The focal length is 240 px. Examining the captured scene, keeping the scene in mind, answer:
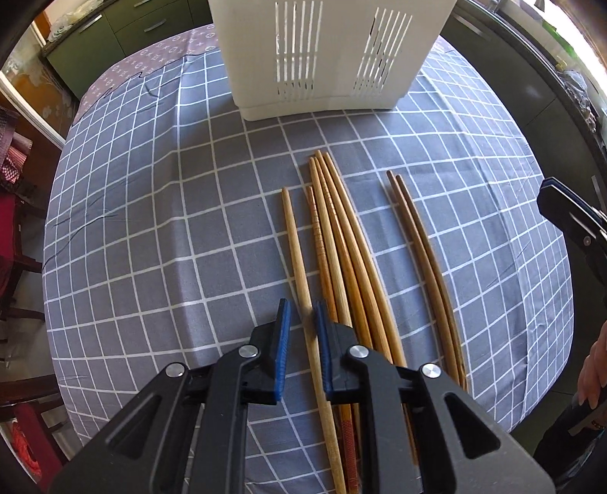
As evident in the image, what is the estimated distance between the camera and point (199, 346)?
0.122 metres

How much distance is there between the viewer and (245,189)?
0.475 feet

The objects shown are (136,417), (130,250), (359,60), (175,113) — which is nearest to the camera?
(136,417)

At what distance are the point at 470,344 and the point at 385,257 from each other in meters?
0.096

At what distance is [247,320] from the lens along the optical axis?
0.128 metres

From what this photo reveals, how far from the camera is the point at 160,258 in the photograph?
0.132 metres

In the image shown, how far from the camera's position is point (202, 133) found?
0.504 ft

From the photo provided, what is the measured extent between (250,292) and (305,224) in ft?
0.170

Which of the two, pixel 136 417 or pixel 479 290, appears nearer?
pixel 136 417

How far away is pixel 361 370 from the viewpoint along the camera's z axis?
7.0 centimetres

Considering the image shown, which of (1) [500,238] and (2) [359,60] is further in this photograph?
(1) [500,238]

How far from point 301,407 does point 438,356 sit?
0.095 m

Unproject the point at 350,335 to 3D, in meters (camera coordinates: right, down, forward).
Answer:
(0.019, 0.036, 0.089)

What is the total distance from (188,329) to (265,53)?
16.7 centimetres

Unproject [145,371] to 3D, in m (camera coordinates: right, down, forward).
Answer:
(-0.106, 0.083, 0.115)

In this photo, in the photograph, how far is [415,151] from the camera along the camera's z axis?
6.28 inches

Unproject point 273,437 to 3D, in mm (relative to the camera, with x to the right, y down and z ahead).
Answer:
(-19, 120, 111)

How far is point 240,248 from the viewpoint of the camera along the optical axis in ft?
0.448

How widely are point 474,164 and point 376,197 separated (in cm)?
11.5

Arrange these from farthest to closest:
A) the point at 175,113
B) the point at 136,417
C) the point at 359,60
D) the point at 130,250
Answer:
the point at 175,113, the point at 130,250, the point at 359,60, the point at 136,417

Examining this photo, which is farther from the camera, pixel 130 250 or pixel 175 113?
pixel 175 113

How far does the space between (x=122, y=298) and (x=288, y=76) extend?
0.183m

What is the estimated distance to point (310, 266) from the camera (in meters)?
0.136
